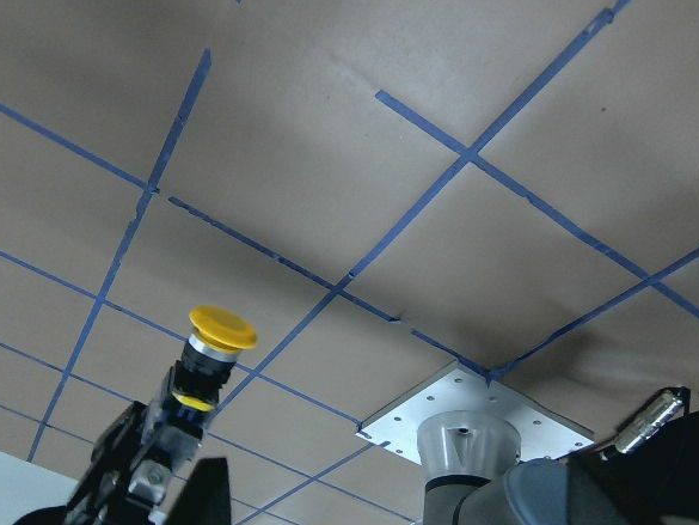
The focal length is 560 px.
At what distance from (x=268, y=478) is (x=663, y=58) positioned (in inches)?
36.81

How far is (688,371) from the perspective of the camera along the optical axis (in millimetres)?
649

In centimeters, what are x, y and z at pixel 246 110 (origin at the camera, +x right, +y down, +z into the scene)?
(-9.4, -13.9, 51.0)

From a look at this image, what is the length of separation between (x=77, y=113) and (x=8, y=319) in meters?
0.433

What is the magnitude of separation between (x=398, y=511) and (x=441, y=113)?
2.757 feet

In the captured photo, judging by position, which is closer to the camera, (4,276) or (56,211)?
(56,211)

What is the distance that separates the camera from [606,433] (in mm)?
766

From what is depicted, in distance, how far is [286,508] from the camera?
1137mm

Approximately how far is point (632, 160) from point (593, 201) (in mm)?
51

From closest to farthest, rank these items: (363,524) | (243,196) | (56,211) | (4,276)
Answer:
(243,196), (56,211), (4,276), (363,524)

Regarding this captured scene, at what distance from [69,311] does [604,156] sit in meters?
0.702

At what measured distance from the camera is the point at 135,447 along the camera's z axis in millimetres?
386

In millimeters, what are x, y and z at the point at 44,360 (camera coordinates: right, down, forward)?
(-489, 157, 889)

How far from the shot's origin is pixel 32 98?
541mm

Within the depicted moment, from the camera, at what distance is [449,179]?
1.710 feet

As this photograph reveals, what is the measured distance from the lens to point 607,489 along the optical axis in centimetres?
12.3

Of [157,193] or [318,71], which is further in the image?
[157,193]

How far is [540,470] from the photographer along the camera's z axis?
55.8 cm

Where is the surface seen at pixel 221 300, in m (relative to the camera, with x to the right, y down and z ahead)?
(-0.163, 0.049, 0.707)

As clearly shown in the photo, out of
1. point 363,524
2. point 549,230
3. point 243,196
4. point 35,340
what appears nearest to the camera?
point 549,230

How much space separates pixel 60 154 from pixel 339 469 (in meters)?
0.680

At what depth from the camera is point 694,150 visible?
46.3 centimetres

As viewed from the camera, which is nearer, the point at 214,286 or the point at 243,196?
the point at 243,196
